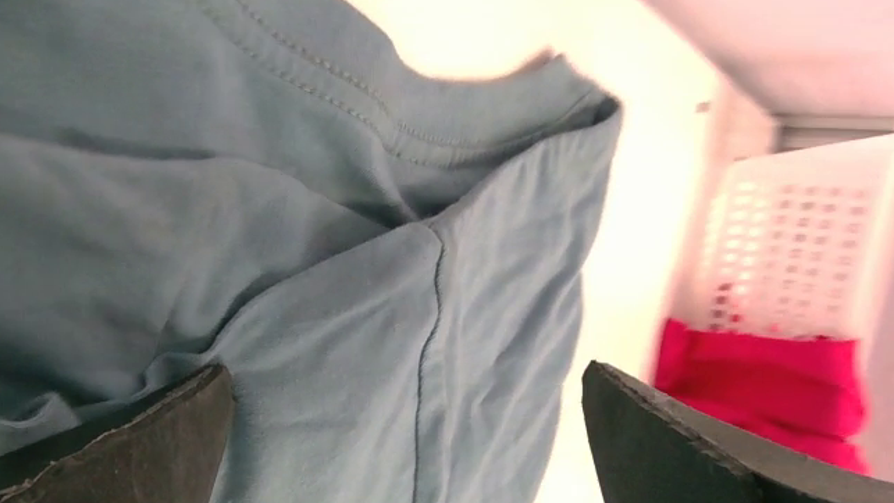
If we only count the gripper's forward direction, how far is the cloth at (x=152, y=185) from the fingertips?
about 1.2 inches

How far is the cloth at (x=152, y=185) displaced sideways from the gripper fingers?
left: 2.3 inches

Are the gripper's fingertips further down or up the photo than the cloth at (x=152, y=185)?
down

